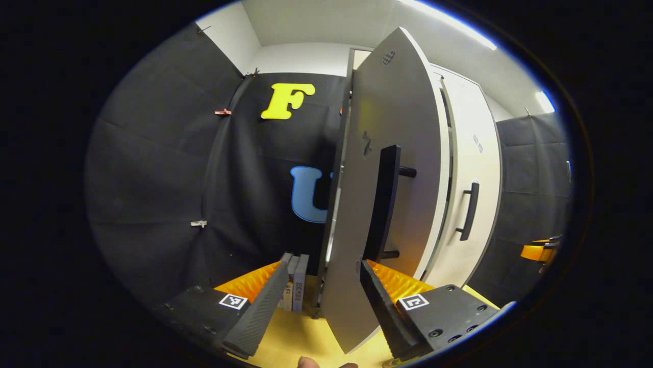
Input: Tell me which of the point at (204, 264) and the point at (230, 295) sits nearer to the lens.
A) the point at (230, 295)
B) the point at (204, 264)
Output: A
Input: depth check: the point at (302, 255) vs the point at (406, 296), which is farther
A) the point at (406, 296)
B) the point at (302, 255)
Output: B
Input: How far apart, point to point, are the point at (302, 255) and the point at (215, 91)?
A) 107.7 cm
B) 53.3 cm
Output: A
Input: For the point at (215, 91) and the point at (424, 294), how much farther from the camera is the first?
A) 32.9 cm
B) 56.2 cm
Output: B
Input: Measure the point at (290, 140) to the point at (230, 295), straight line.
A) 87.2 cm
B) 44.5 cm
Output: A
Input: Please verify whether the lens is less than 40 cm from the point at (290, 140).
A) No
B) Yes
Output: A
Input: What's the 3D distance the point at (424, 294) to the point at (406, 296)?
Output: 1.3 cm
